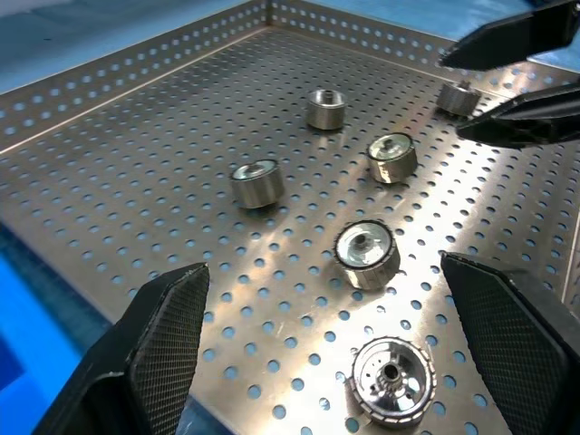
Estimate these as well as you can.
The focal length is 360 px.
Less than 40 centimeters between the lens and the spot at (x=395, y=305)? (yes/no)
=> Yes
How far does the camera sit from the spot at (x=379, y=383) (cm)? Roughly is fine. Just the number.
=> 16
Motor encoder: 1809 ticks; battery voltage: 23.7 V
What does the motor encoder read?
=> 1809 ticks
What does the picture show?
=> Several small round metal parts sit on a perforated metal tray with blue surroundings, with black gripper fingers at the edges of the view.
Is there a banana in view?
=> No, there isn't one.
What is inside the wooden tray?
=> The tray is metal, not wooden; it holds small metal parts.
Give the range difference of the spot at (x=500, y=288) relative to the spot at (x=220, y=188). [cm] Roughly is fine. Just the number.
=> -19
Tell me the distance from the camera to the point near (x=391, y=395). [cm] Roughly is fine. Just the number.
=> 16
